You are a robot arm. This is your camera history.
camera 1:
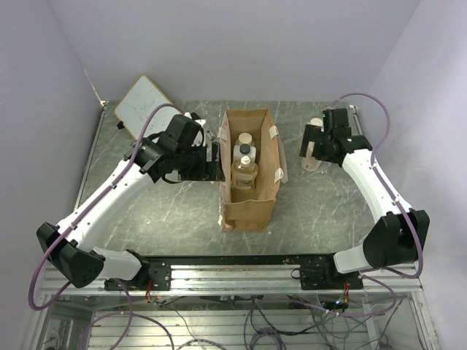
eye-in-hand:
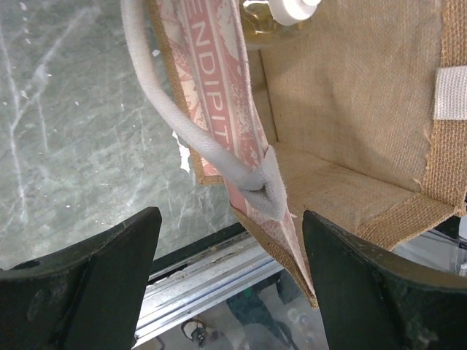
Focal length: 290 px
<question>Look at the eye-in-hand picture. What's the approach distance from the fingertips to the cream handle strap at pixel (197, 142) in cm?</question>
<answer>~5.8 cm.</answer>
